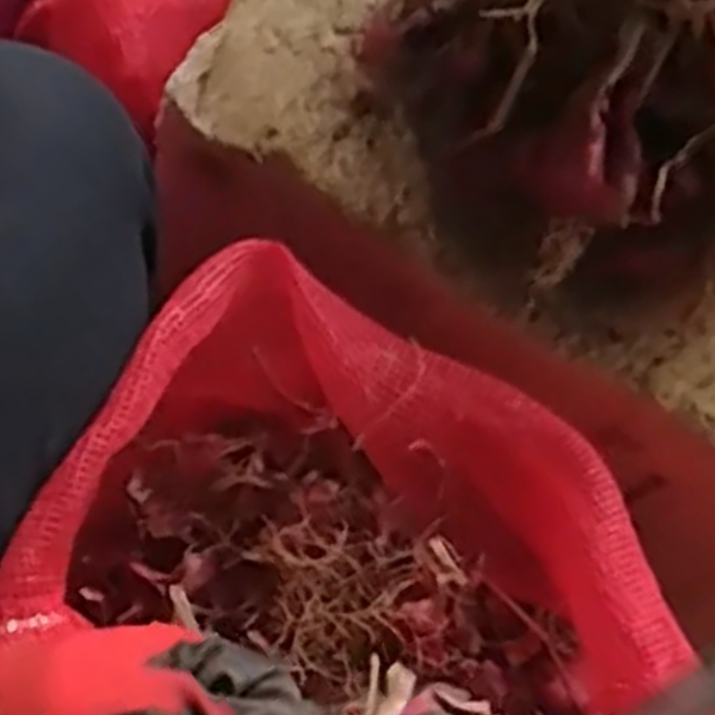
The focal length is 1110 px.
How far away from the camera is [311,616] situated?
508 millimetres

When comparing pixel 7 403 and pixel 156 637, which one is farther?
pixel 7 403

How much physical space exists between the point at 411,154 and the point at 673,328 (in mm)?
155

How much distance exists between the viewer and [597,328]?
0.56m

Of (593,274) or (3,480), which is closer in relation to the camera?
(3,480)

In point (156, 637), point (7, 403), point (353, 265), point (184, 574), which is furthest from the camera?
point (353, 265)

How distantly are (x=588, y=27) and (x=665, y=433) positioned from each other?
19.3cm

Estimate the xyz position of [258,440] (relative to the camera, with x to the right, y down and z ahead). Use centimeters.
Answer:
(-5.1, 4.3, 56.3)

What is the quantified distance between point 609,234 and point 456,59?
0.11 m

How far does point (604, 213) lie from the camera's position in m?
0.51

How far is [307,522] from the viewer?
1.726ft

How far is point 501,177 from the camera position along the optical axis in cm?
55.4

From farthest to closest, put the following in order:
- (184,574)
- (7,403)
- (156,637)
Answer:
(184,574) → (7,403) → (156,637)

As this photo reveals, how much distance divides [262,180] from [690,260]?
0.21 m

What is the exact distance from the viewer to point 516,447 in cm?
51.7

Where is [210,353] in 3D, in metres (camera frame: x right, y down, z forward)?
(-0.073, -0.001, 0.545)

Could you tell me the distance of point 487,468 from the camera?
52.1cm

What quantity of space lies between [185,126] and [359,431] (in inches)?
8.04

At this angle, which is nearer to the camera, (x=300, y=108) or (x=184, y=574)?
(x=184, y=574)

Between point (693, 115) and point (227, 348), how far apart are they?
23.4 cm

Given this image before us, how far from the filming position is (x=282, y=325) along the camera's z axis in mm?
542

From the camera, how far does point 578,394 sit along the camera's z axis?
0.58 metres

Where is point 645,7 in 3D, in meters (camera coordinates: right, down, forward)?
(0.117, -0.144, 0.502)
